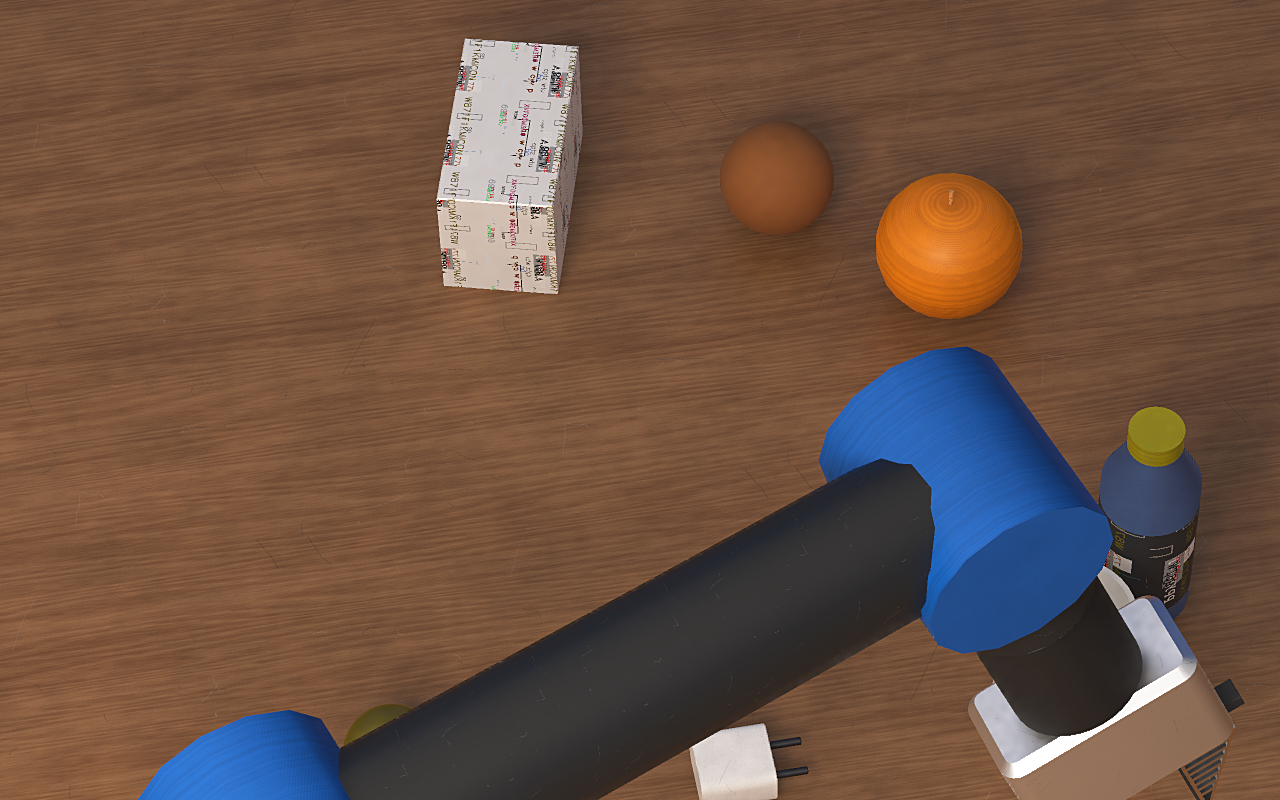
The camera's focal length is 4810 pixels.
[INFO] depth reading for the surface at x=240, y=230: 9.3 ft.
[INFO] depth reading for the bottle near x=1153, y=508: 8.4 ft.
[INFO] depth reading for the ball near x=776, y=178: 9.1 ft.
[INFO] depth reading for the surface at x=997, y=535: 6.5 ft.
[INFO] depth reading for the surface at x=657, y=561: 8.8 ft.
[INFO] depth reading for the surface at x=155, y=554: 8.8 ft.
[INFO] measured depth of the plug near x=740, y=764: 8.4 ft.
